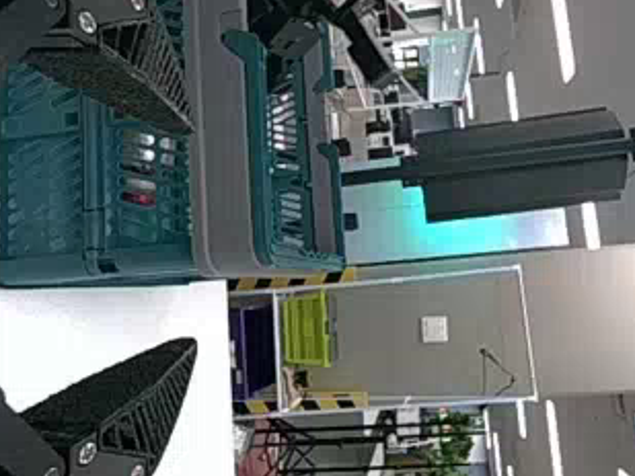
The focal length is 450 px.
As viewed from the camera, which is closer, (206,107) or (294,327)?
(206,107)

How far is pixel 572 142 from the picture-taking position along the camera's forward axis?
4.648ft

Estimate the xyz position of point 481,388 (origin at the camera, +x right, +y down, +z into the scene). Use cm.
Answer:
(80.7, 74.2, 211.2)

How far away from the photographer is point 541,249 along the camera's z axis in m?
2.142

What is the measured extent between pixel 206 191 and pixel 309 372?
7.059 feet

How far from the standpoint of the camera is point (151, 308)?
1.901ft

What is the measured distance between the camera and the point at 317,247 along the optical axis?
24.55 inches

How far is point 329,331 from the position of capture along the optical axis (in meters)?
2.224

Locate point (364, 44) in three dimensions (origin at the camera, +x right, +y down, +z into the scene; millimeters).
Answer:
(48, -194, 440)

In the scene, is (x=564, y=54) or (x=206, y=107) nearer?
(x=206, y=107)

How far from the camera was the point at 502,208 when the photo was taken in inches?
62.11

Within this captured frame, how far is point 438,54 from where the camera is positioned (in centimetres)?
189.6

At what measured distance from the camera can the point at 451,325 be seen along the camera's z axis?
2.188 m

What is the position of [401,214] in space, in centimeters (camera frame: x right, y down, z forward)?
(45.1, -12.5, 233.4)

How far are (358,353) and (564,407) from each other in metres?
2.422

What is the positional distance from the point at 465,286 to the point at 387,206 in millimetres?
583

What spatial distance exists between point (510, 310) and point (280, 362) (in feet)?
3.737

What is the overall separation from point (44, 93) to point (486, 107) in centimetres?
745.9

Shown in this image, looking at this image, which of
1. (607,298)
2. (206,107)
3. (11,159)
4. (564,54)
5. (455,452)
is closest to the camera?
(206,107)

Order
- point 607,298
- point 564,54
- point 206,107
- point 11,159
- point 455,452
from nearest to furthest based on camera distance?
point 206,107, point 11,159, point 607,298, point 455,452, point 564,54

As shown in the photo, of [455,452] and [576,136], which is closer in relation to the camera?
[576,136]

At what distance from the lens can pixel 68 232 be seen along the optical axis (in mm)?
361

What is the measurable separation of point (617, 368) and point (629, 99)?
7.066 feet
